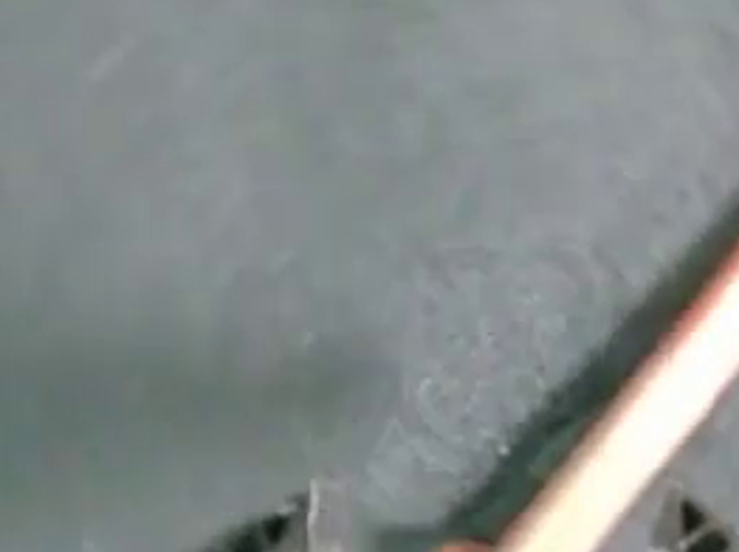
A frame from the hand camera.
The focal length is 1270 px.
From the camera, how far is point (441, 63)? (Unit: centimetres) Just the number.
14.4

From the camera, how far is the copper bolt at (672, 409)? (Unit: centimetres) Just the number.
14.8

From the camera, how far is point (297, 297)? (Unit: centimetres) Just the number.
15.5

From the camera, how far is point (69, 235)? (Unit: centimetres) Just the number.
15.5

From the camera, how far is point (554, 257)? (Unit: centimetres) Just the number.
15.1

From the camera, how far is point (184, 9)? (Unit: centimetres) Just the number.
14.5

